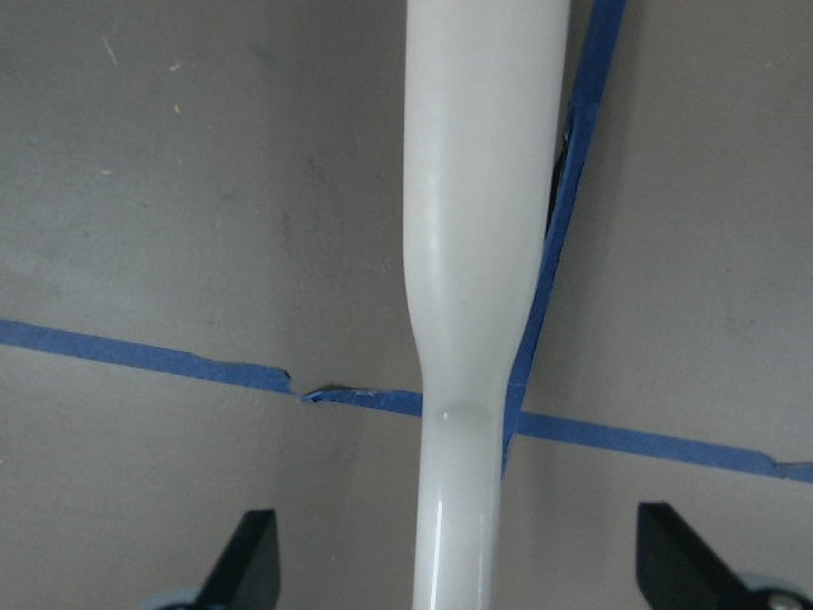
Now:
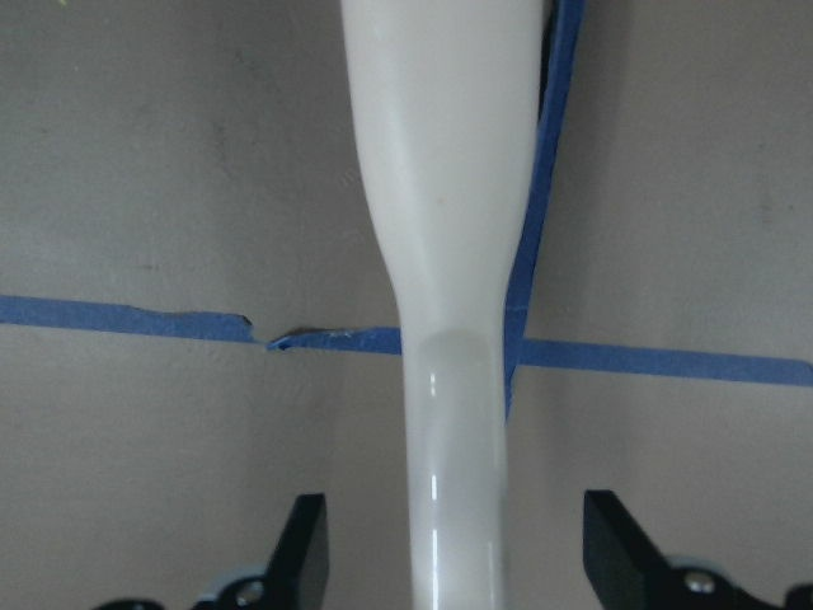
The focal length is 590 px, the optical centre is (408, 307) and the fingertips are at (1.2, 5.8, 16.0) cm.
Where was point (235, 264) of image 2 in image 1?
[284, 327]
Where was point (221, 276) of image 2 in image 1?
[271, 335]
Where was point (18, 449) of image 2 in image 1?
[71, 468]
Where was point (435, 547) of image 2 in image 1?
[434, 591]
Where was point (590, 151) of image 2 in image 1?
[585, 262]
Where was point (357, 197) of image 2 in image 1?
[393, 281]
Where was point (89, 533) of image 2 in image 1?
[118, 550]
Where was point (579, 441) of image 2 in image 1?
[563, 506]
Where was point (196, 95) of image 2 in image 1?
[272, 190]
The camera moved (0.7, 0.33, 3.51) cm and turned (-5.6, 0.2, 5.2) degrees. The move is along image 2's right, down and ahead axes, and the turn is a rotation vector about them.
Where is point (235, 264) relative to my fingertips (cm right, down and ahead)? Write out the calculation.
Same point in image 1: (284, 327)
Lens distortion: small
With the camera's turn undone = (284, 327) rotated by (5.6, -0.2, -5.2) degrees = (281, 281)
Parallax in x = 281 - 235 = 46 px
Pixels from centre = 281 - 408 = -127 px
Depth = (focal length · move right - pixels from centre · move ahead) / parallax = (590 · 0.7 - (-127) · 3.51) / 46 = (413 - (-445.77)) / 46 = 858.77 / 46 = 18.7 cm
Right of the camera = (x - centre x) · depth / focal length = (235 - 408) · 18.7 / 590 = -5.5 cm
Down from the camera = (y - centre y) · depth / focal length = (264 - 307) · 18.7 / 590 = -1.4 cm
From the fingertips = (right, down, depth) - fingertips = (-5.5, -1.4, 18.7) - (1.2, 5.8, 16.0) = (-6.7, -7.2, 2.7) cm
Between the fingers? no
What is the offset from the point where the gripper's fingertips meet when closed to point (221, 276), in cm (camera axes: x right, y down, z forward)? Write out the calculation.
Same point in image 1: (271, 335)
Lens distortion: small
With the camera's turn undone = (271, 335) rotated by (5.6, -0.2, -5.2) degrees = (269, 290)
Parallax in x = 269 - 221 = 48 px
Pixels from centre = 269 - 408 = -139 px
Depth = (focal length · move right - pixels from centre · move ahead) / parallax = (590 · 0.7 - (-139) · 3.51) / 48 = (413 - (-487.89)) / 48 = 900.89 / 48 = 18.8 cm
Right of the camera = (x - centre x) · depth / focal length = (221 - 408) · 18.8 / 590 = -6.0 cm
Down from the camera = (y - centre y) · depth / focal length = (276 - 307) · 18.8 / 590 = -1.0 cm
From the fingertips = (right, down, depth) - fingertips = (-6.0, -1.0, 18.8) - (1.2, 5.8, 16.0) = (-7.2, -6.8, 2.8) cm
Between the fingers? no
